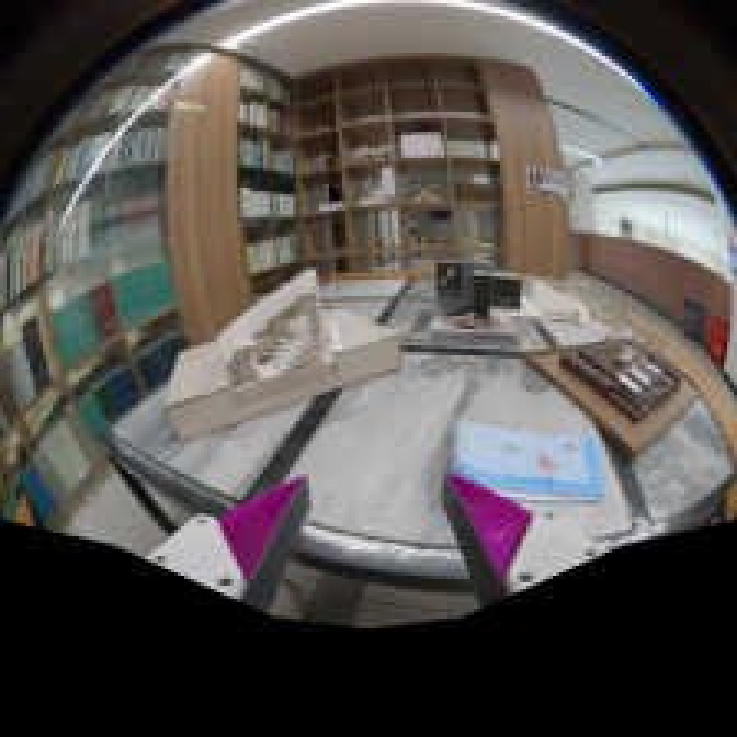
Estimate the distance from the camera to the surface at (251,202). Reply in plain English.
The depth at the surface at (251,202) is 200.1 cm.
Tell me the distance from the camera to the towel @ (534,458). Reply in plain English.
Relative to the camera, the towel @ (534,458) sits at a depth of 36.7 cm.
is the grey desk @ (363,462) closer than 33 cm to the camera
No.
Estimate how far the grey desk @ (363,462) lies from the surface at (370,126) in the physical scene. Reply in plain English.
The direct distance between the surface at (370,126) and the grey desk @ (363,462) works out to 322.6 cm.
